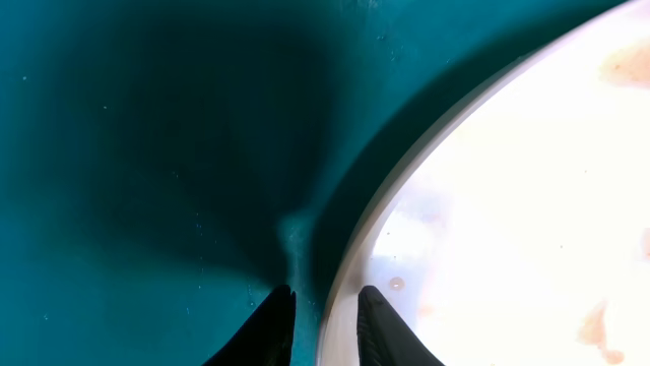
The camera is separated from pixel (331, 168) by 87 millimetres.
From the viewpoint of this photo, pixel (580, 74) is 84 millimetres away.
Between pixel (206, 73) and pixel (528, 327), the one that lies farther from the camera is pixel (528, 327).
